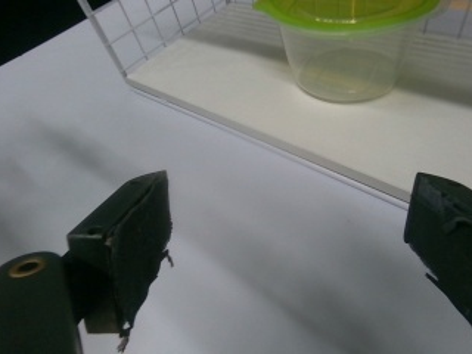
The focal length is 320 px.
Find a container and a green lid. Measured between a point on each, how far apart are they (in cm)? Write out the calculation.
Container: pixel (347, 36), depth ~ 16.7 cm
Green lid: pixel (314, 15), depth ~ 18.0 cm
Gap in the image plane ~ 2.3 cm
Depth gap = 18.0 - 16.7 = 1.3 cm
Total distance = sqrt(gap in the image plane**2 + depth gap**2) = sqrt(2.3**2 + 1.3**2) = 2.6 cm
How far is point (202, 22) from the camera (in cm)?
33.8
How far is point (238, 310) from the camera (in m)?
0.158
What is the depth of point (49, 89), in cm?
33.6
